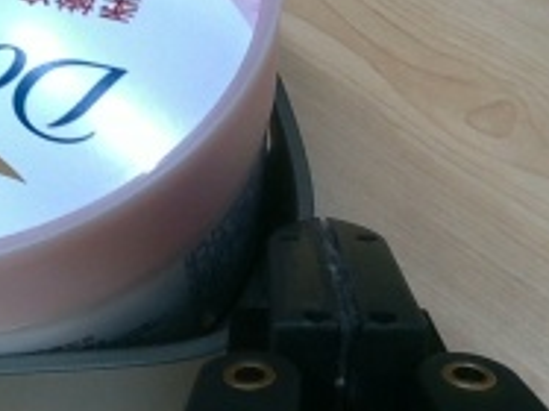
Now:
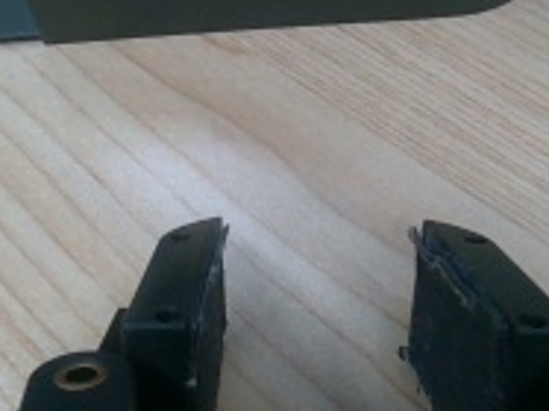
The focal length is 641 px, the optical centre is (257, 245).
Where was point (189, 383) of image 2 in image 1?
on the gripper
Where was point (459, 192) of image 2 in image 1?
out of view
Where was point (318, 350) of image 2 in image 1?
out of view
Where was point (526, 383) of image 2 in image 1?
on the gripper
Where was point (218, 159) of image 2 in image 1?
out of view
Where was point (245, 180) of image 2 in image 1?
out of view
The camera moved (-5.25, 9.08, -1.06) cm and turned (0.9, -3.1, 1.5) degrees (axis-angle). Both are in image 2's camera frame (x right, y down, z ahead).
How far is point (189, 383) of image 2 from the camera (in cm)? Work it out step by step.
Match in image 1: it moves with the camera, so can't triangulate
Estimated depth ≈ 7.0 cm
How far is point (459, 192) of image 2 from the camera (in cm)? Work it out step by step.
Match in image 1: out of view, so can't triangulate
Estimated depth ≈ 12.4 cm
